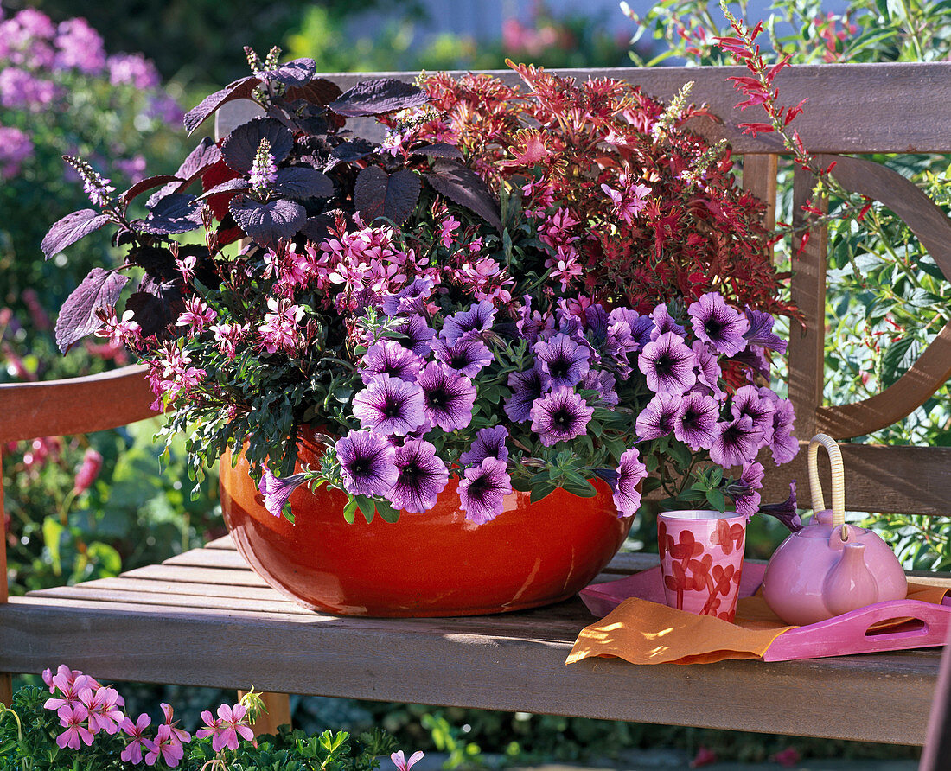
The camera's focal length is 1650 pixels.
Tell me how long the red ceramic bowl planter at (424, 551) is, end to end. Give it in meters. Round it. about 0.4 m
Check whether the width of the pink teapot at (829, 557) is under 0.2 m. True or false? true
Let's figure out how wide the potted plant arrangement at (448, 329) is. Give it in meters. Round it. about 0.7 m
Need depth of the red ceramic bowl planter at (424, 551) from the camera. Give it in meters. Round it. about 1.6 m
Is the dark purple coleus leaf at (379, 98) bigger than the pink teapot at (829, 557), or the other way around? the pink teapot
